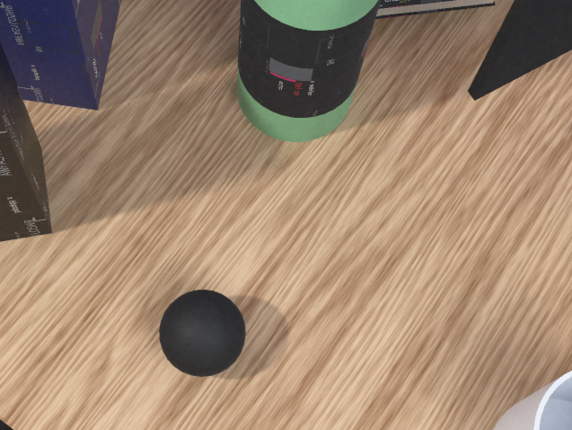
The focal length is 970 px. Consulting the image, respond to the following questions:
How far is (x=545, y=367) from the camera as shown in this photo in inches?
26.61

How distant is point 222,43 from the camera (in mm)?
749

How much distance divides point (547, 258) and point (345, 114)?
0.180 m

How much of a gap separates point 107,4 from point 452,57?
266 millimetres

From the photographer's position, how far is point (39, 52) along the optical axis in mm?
650

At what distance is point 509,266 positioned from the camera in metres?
0.700

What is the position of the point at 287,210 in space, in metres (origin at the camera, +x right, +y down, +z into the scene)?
(0.001, -0.003, 0.704)

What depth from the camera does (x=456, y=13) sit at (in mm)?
774

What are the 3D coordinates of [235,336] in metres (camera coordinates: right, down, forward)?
(-0.032, 0.078, 0.621)

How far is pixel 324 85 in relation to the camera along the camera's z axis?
2.118 feet

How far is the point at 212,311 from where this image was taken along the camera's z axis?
61.6 cm

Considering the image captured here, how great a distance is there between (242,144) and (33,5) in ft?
0.624

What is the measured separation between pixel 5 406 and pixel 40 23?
0.250 m

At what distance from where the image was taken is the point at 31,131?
25.93 inches

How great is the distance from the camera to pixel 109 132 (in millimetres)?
716

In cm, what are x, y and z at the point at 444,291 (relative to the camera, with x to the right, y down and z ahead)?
(11.2, 5.4, 69.0)
